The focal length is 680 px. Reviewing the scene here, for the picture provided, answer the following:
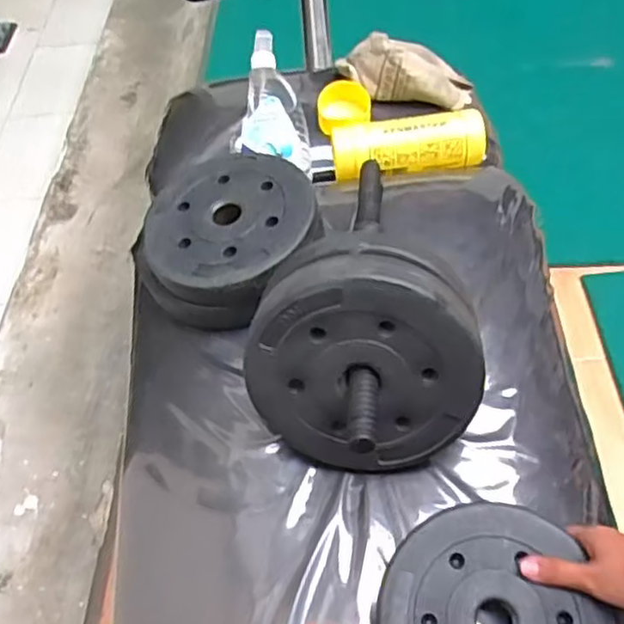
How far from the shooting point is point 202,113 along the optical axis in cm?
104.2

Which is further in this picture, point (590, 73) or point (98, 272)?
point (590, 73)

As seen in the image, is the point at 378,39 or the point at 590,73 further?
the point at 590,73

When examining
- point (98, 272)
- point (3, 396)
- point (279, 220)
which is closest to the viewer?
point (279, 220)

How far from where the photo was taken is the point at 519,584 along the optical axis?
507 mm

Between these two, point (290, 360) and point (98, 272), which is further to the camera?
point (98, 272)

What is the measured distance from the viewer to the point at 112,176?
1731mm

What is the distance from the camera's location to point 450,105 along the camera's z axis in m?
0.862

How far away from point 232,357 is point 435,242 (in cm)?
23.3

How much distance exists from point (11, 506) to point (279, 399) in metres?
0.884

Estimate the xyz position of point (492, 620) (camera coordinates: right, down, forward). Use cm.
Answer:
(13.3, 22.8, 50.0)

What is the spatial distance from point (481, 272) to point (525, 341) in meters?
0.088

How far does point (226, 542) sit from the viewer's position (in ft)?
1.962

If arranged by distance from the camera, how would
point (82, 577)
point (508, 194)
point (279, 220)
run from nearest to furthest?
point (279, 220), point (508, 194), point (82, 577)

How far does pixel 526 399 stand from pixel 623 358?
815 millimetres

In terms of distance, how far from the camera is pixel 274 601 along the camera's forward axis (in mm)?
562

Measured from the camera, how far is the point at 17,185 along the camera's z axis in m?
2.114

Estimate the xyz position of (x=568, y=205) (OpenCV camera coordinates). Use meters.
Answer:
(0.704, -0.291, 1.846)

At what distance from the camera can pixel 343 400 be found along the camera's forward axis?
1.809 ft

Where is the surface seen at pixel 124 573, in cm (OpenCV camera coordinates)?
(-16.2, 22.6, 59.6)

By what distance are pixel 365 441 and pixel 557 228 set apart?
5.072 feet

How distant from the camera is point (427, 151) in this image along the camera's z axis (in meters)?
0.790

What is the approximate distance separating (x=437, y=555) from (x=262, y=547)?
0.495 feet
